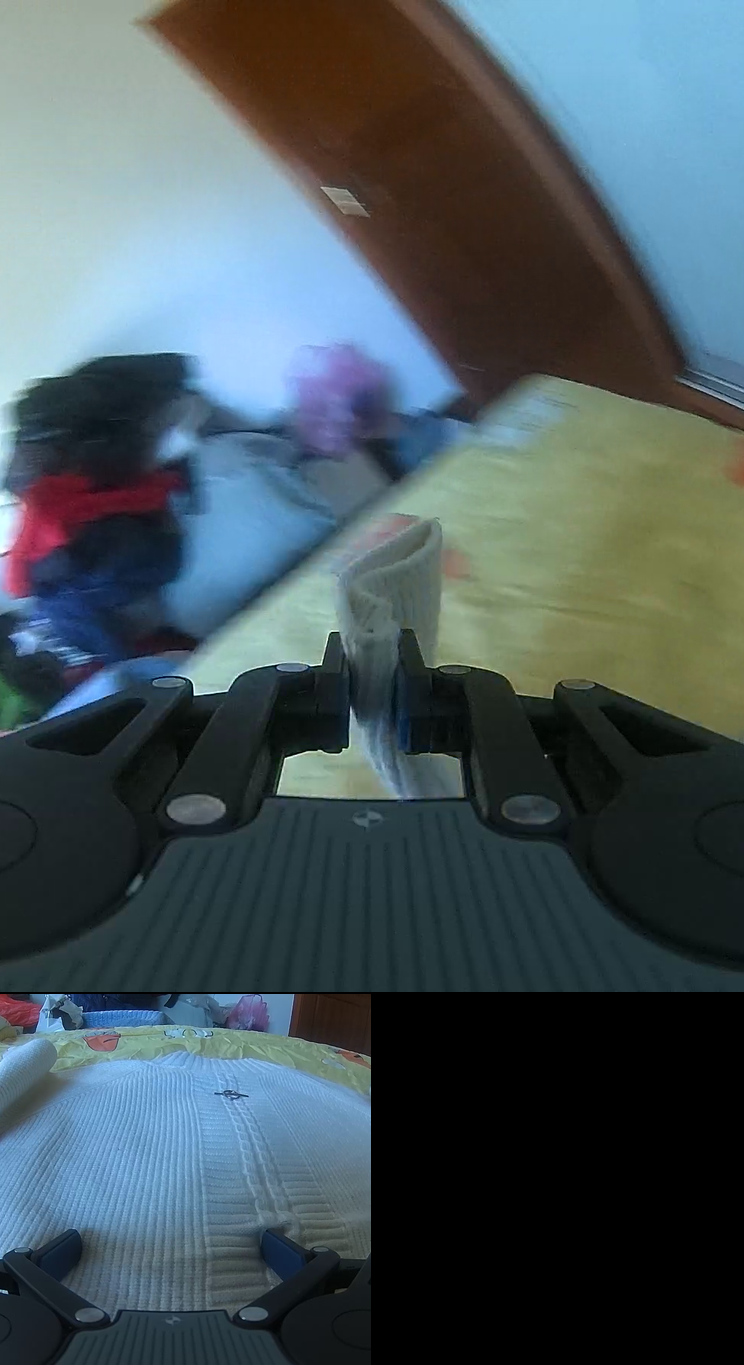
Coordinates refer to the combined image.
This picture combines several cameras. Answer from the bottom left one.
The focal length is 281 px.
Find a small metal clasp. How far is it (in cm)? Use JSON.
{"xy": [231, 1094], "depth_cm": 29.3}
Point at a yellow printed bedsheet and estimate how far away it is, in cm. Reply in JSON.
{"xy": [139, 1040], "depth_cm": 44.7}
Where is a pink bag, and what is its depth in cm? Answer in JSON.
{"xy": [249, 1011], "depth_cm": 168.3}
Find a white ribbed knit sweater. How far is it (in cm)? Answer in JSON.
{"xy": [139, 1142], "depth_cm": 21.3}
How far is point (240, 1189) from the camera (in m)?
0.18
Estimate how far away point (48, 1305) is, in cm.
6.4
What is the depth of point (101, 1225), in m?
0.15
